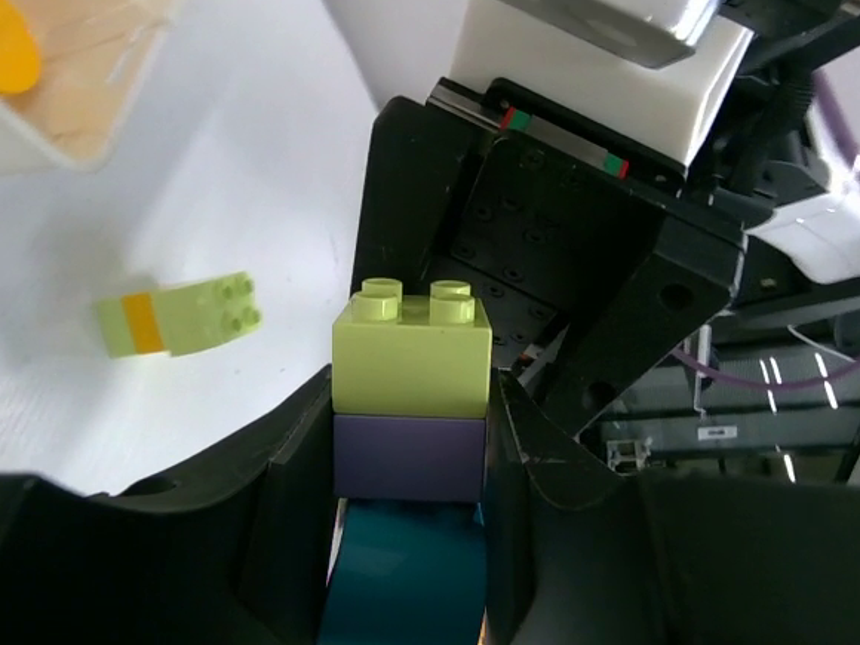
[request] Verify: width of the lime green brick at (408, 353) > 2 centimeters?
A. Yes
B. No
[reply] A.
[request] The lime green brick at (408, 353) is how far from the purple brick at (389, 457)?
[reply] 2.2 centimeters
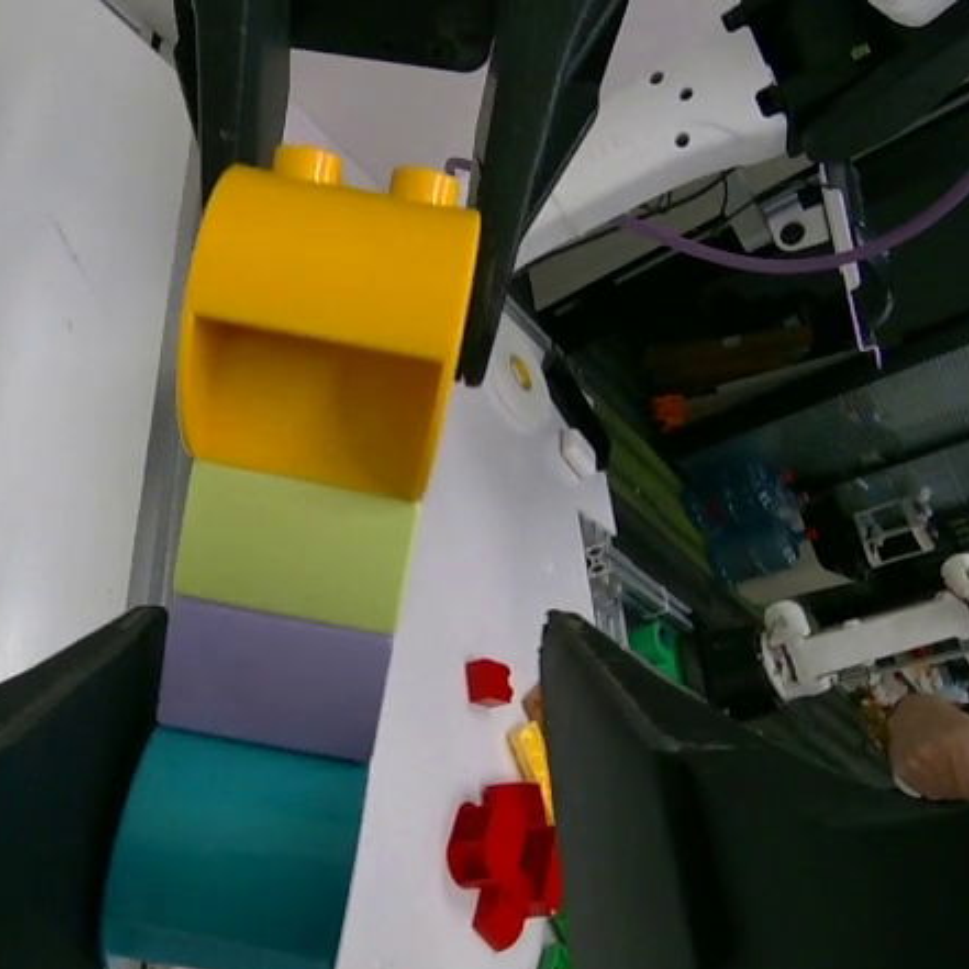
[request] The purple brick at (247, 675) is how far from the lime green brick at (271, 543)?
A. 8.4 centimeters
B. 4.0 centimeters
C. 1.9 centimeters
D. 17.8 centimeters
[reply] C.
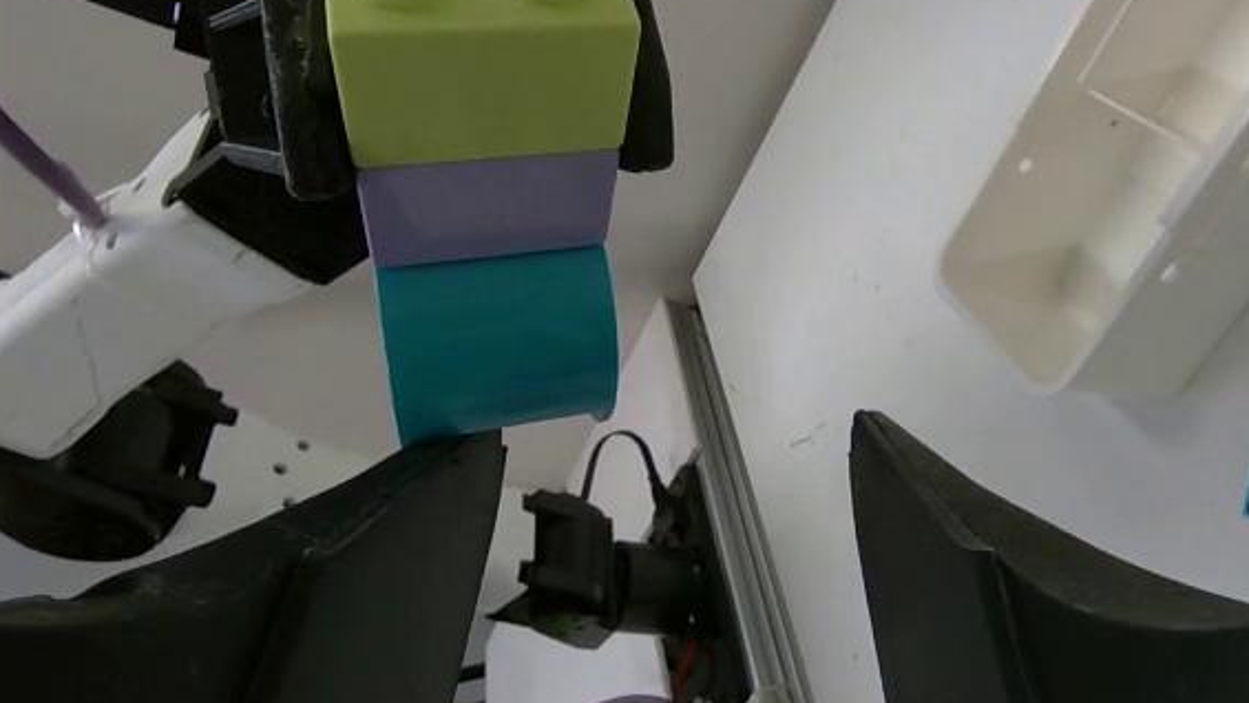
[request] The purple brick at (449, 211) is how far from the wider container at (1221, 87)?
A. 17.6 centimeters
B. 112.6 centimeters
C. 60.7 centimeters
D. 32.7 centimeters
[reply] D.
